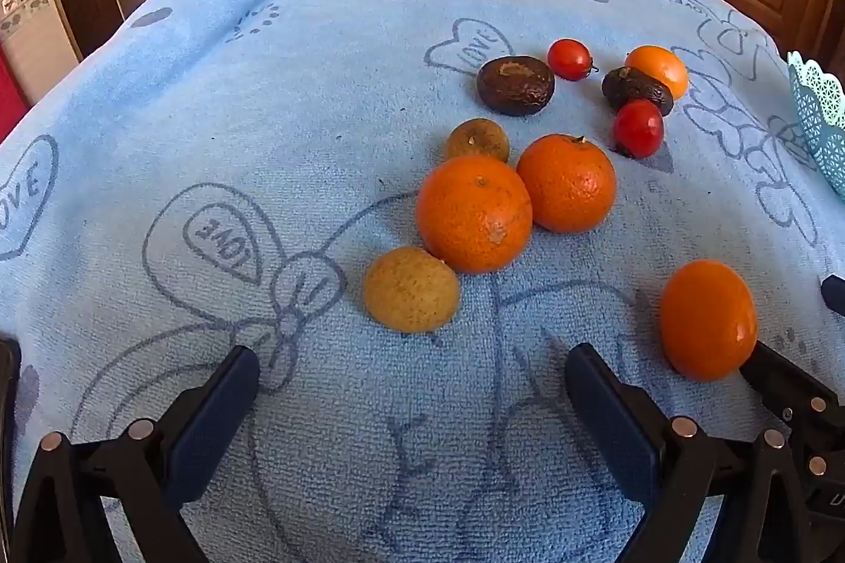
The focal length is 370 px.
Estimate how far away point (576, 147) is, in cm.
11.8
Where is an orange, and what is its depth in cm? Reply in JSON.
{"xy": [660, 68], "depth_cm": 16.8}
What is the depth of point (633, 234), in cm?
13.2
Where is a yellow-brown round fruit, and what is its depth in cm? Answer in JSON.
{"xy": [411, 288], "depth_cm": 10.1}
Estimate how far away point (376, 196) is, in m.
0.14
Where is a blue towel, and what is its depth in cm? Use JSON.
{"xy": [230, 150], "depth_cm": 16.7}
